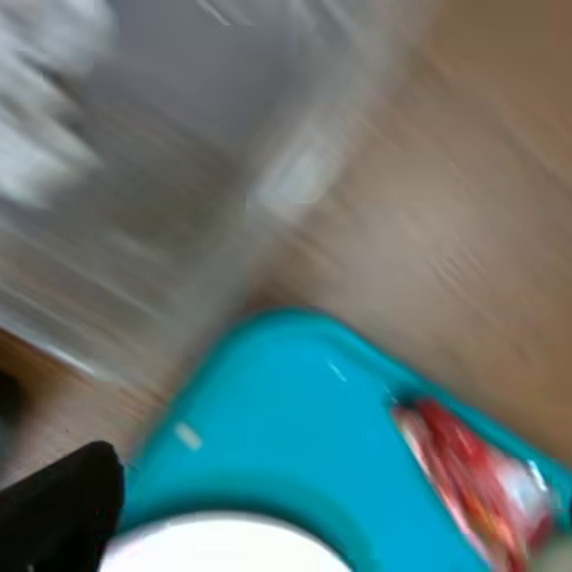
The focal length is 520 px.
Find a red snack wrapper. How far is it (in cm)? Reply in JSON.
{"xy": [494, 493], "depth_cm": 32.2}
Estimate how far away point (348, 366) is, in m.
0.29
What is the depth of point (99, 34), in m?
0.24
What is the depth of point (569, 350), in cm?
31.9
